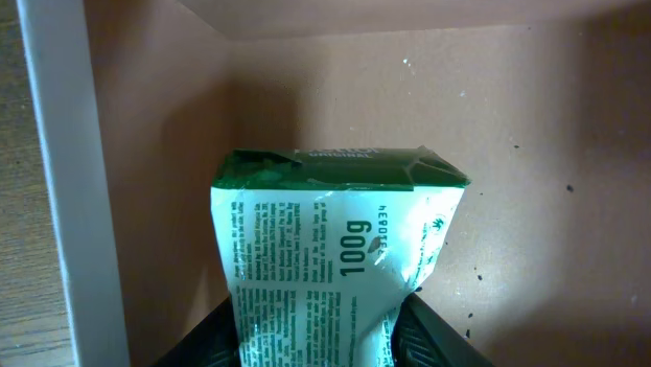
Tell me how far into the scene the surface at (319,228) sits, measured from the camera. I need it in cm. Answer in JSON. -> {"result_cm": 6.7}
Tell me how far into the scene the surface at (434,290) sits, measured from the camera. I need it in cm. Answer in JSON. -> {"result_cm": 15.0}
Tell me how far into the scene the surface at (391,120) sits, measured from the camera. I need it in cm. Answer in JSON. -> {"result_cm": 14.1}
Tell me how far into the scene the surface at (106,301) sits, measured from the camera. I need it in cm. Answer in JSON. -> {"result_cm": 7.0}
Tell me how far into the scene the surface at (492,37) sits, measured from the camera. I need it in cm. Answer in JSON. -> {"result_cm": 13.3}
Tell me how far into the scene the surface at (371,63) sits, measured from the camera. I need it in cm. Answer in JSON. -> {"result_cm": 13.8}
